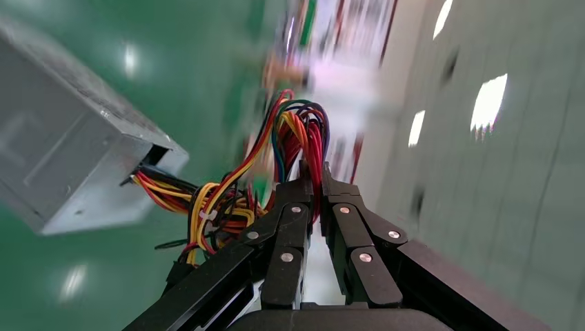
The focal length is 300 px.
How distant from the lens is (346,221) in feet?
0.354
